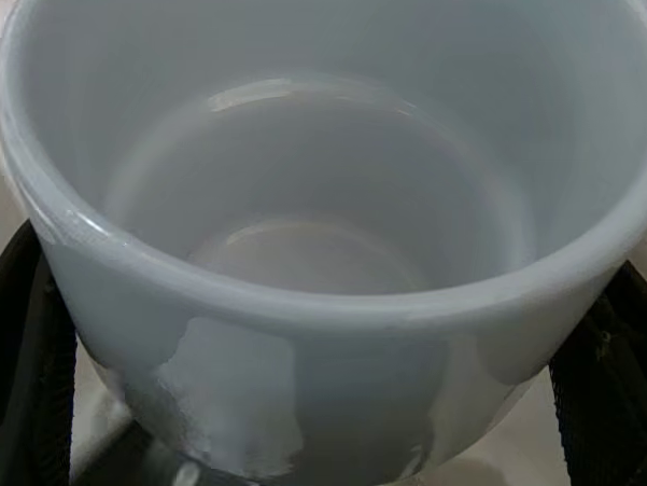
**Question:** Is the gap between the camera and the cup at column 340, row 190 smaller than 10in? True or false?
**Answer:** True

**Question:** Determine whether point column 322, row 66 is located at a distance greater than 10in from the camera. True or false?
**Answer:** False

**Question:** What distance is point column 239, row 248 from the camera at (inches)? Number only.
**Answer:** 5

**Question:** Can you measure point column 198, row 152 to the cup at column 340, row 190 (inches)? Number only.
**Answer:** 1

**Question:** Tell me how far into the scene point column 231, row 207 sits, measured from the camera. (in inches) Number only.
**Answer:** 5

**Question:** From the camera, how far is point column 431, row 82 (inches)? Number only.
**Answer:** 5

**Question:** What's the z-distance of point column 325, row 133 from the camera (inches)? Number only.
**Answer:** 5

